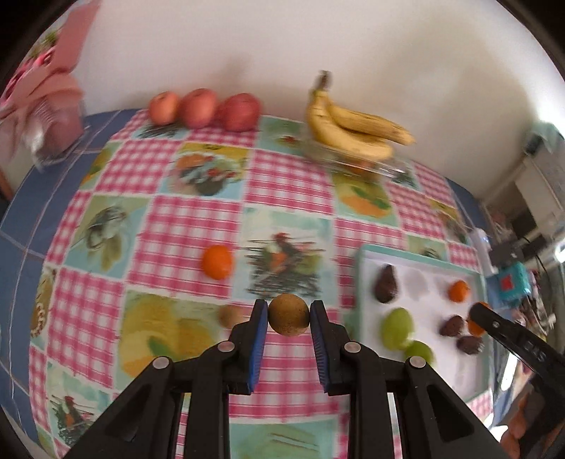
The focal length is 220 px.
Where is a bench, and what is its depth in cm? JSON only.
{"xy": [289, 183], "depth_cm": 29.5}
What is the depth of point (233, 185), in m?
0.27
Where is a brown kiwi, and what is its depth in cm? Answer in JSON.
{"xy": [289, 314], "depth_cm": 11.6}
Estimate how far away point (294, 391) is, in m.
0.18
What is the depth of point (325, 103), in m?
0.28
